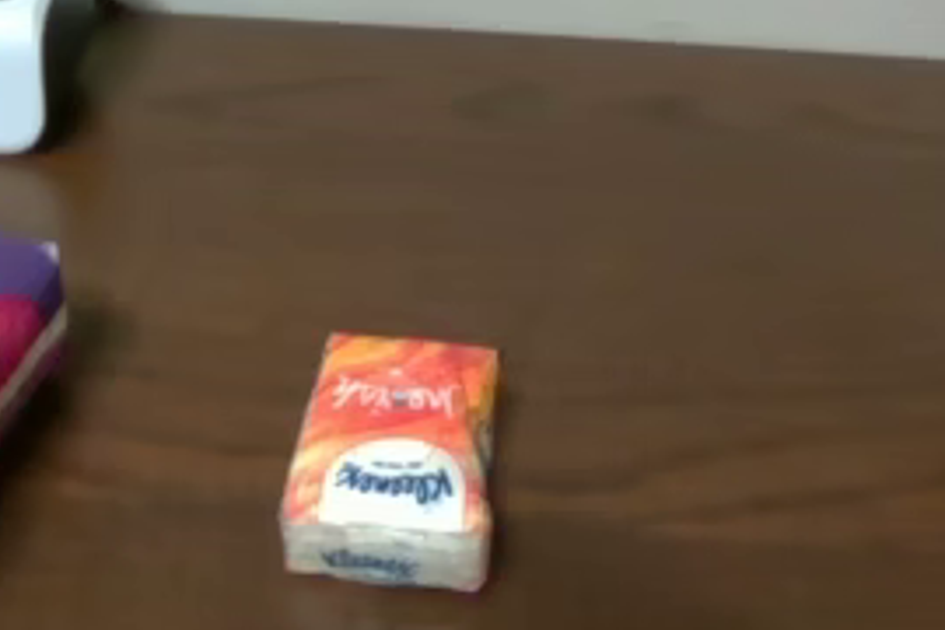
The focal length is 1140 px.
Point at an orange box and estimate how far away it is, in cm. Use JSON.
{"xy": [386, 502], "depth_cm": 28.7}
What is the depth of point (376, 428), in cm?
30.3
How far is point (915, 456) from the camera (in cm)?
34.9
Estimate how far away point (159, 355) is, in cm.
37.6
